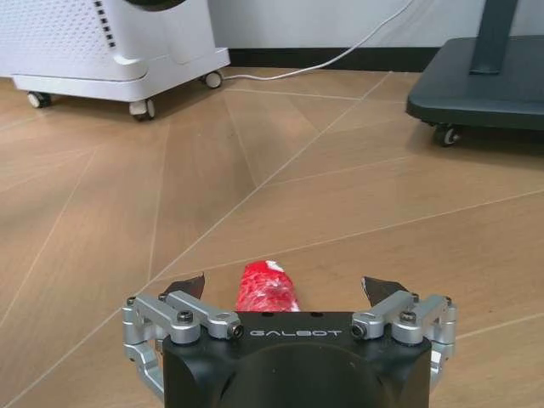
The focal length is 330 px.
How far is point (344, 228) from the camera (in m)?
0.375
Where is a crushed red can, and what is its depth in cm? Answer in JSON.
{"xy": [267, 289], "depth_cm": 25.8}
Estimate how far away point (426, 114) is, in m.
0.443
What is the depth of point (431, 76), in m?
0.512
